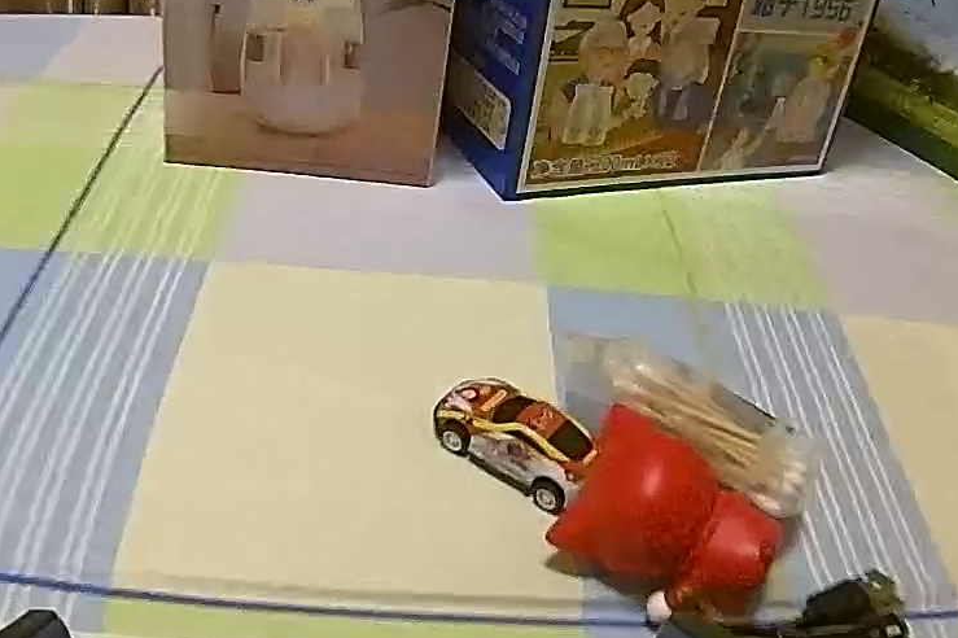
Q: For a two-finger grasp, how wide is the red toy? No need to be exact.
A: The red toy: about 4 cm.
